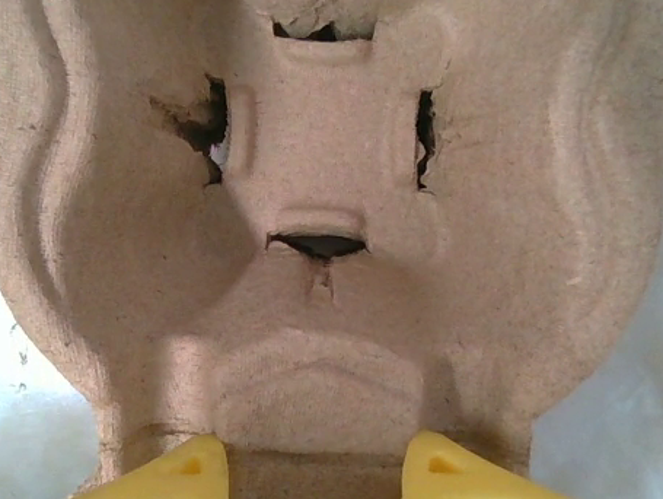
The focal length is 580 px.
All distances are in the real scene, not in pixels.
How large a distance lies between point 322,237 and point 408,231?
0.019 meters

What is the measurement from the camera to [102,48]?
0.296 feet

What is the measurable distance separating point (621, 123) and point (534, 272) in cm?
2.6

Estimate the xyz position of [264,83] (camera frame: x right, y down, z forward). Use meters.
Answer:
(-0.015, -0.037, 0.128)

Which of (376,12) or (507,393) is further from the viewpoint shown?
(376,12)

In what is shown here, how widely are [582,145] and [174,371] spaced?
0.074 metres

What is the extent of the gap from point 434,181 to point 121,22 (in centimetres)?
7.1

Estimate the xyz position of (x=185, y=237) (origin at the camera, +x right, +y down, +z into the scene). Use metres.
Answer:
(-0.030, -0.003, 0.116)

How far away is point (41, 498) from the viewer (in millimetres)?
165

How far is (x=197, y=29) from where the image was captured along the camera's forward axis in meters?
0.117

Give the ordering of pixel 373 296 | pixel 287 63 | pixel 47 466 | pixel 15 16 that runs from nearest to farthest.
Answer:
pixel 15 16 < pixel 373 296 < pixel 287 63 < pixel 47 466

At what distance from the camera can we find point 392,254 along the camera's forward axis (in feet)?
0.413

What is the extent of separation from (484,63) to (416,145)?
2.5 cm

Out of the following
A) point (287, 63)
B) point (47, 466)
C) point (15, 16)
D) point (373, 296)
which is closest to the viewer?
point (15, 16)

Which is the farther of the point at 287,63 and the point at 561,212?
the point at 287,63

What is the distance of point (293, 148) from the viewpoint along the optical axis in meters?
0.130

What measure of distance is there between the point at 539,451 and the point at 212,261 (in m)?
0.115

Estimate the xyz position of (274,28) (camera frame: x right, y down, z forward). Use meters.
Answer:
(-0.013, -0.049, 0.127)

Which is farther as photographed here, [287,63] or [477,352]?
[287,63]

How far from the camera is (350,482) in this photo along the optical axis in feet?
0.293

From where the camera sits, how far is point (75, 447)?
0.540 feet

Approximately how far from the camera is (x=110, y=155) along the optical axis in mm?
94

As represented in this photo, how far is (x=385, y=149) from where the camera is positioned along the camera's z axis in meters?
0.130
